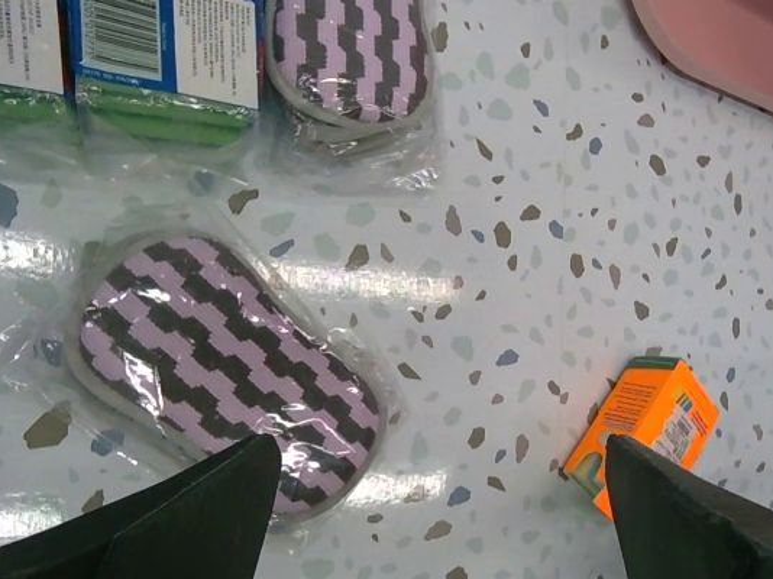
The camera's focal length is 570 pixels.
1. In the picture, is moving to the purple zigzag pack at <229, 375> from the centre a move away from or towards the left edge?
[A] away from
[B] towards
B
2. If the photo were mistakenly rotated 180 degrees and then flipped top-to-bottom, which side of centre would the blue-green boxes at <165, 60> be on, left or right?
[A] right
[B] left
A
